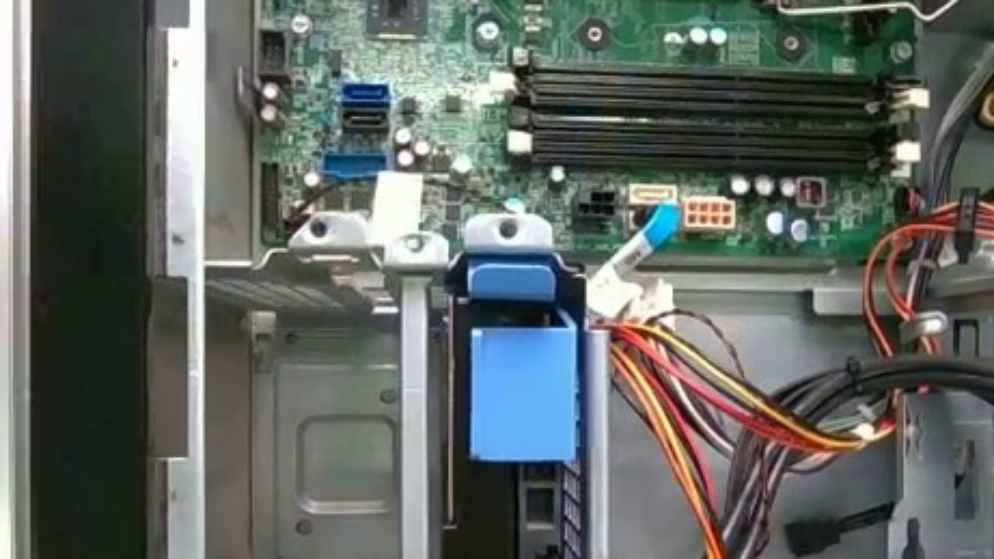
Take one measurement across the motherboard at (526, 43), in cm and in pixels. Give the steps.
Physical size ≈ 23.9 cm
Edges: (259, 43), (913, 43)
Size in the image = 913 − 259 = 654 px
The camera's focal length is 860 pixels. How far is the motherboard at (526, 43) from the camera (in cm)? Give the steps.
Depth = focal length × physical size / size in the image = 860 × 23.9 / 654 = 31.4 cm
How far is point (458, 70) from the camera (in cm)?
30.5
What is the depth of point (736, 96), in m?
0.31
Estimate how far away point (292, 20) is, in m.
0.30
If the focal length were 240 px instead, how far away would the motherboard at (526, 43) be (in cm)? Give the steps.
Depth = focal length × physical size / size in the image = 240 × 23.9 / 654 = 8.8 cm
